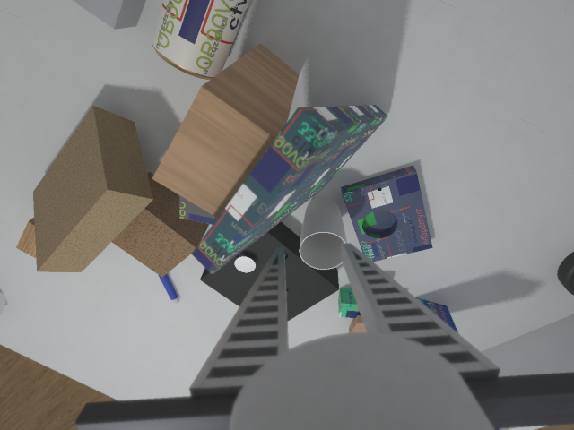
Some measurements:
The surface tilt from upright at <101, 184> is 38 deg.
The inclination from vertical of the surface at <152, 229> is 90 deg.
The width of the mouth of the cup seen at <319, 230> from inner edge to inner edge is 2.0 inches.
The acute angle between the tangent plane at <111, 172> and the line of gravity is 0 deg.
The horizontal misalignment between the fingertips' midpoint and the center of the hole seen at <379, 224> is 6.4 inches.
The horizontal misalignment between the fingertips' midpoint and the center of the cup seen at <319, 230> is 5.1 inches.
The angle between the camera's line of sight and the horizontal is 57 deg.
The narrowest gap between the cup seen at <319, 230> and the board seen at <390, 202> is 0.4 inches.
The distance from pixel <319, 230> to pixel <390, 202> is 4.2 inches.
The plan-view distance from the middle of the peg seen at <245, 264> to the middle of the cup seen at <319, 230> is 4.5 inches.
